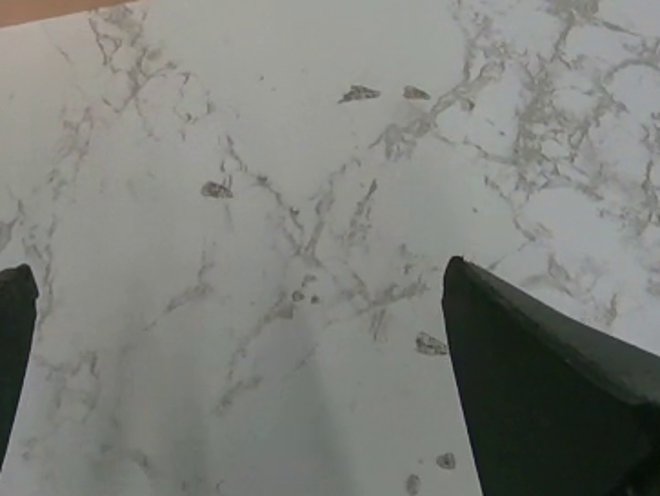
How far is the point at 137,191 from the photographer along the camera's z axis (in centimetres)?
23.7

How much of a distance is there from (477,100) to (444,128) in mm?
17

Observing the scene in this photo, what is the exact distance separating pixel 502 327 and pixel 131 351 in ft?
0.437

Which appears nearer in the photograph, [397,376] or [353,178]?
[397,376]

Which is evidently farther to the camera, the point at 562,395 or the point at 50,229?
the point at 50,229

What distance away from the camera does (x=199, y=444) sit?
0.212 meters

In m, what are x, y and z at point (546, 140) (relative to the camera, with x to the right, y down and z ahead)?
(0.074, -0.038, 0.255)

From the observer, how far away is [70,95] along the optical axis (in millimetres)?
247

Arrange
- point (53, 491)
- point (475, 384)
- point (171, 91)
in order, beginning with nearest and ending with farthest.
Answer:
point (475, 384) → point (53, 491) → point (171, 91)

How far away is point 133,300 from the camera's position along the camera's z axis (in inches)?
8.82

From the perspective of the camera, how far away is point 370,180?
24.4 cm

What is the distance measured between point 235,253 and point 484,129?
0.320 feet

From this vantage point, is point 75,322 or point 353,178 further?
point 353,178

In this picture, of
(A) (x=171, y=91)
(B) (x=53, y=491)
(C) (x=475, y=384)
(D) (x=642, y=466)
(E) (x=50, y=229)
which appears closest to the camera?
(D) (x=642, y=466)

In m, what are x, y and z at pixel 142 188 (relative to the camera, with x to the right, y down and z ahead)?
(-0.064, -0.020, 0.237)

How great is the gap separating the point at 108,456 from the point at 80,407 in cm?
1.7

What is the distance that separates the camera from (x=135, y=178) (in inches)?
9.37

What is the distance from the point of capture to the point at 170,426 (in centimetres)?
21.3

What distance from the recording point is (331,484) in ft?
0.694

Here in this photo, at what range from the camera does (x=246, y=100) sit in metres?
0.252

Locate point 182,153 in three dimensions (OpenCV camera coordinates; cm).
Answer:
(-5.1, -3.3, 24.3)

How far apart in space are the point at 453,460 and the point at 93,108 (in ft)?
0.545
